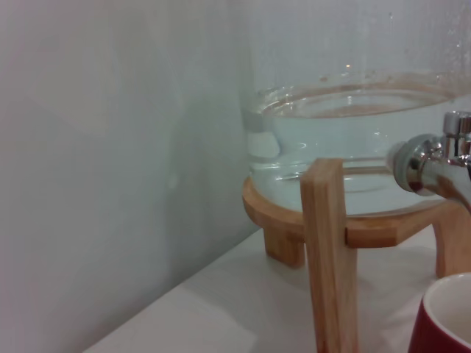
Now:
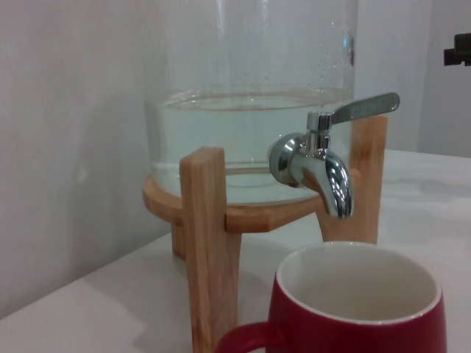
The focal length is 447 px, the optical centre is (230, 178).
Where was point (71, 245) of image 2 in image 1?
[167, 252]
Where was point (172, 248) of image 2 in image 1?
[265, 249]
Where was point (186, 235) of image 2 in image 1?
[308, 256]
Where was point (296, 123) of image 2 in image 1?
[425, 123]
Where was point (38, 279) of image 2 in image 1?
[141, 288]
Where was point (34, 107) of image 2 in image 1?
[127, 119]
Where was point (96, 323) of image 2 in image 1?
[205, 334]
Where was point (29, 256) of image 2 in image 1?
[131, 267]
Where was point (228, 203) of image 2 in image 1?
[347, 215]
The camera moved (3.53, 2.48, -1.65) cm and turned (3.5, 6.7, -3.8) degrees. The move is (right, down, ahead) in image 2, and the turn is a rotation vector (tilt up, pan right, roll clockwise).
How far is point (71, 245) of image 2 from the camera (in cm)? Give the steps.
In image 1: (167, 252)
Lens distortion: small
Corrected for the turn = (167, 252) rotated by (-3.5, -6.7, 3.8) degrees = (106, 276)
Shift in x = 106 - 71 = 35 px
Pixels from centre = 106 - 230 = -124 px
Depth = (focal length * move right - pixels from centre * move ahead) / shift = (447 * 3.53 - (-124) * (-1.65)) / 35 = (1577.91 - 204.6) / 35 = 1373.31 / 35 = 39.2 cm
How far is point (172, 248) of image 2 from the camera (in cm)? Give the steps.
In image 1: (265, 249)
Lens distortion: small
Corrected for the turn = (265, 249) rotated by (-3.5, -6.7, 3.8) degrees = (207, 278)
Shift in x = 207 - 172 = 35 px
Pixels from centre = 207 - 230 = -23 px
Depth = (focal length * move right - pixels from centre * move ahead) / shift = (447 * 3.53 - (-23) * (-1.65)) / 35 = (1577.91 - 37.95) / 35 = 1539.96 / 35 = 44.0 cm
